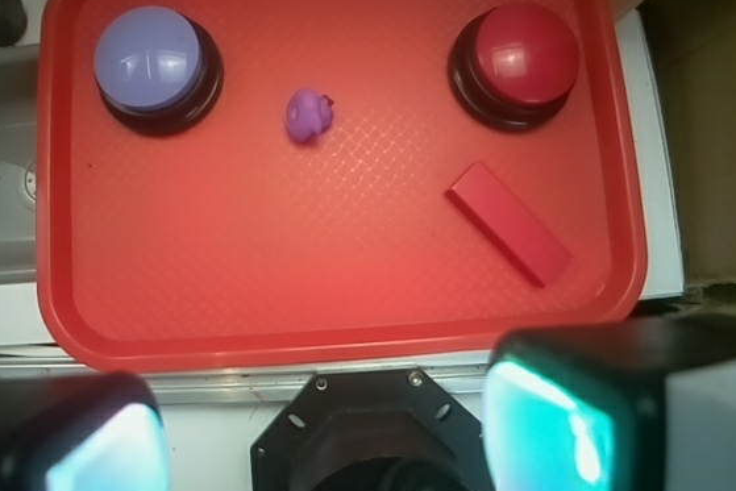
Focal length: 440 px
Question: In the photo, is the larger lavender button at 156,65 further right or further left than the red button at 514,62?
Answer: Left.

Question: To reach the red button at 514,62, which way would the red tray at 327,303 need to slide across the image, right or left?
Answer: Right.

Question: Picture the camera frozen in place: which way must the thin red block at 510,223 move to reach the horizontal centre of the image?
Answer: Left.

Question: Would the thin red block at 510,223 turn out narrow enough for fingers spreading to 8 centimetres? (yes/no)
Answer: Yes.

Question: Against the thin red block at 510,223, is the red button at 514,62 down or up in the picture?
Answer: Up.

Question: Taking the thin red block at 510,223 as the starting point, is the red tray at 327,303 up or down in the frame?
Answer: Down.

